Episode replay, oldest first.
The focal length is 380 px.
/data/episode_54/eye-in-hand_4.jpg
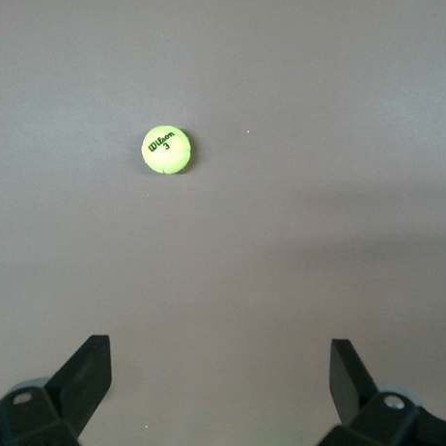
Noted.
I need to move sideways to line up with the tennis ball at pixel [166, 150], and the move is 0.098 m to the left.
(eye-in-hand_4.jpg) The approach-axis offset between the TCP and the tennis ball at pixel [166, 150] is 0.365 m.
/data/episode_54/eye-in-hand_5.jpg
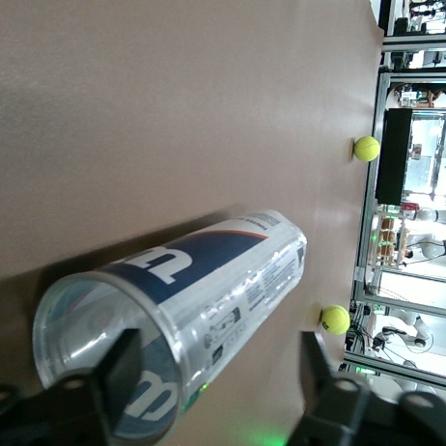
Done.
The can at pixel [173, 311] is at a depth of 0.149 m.
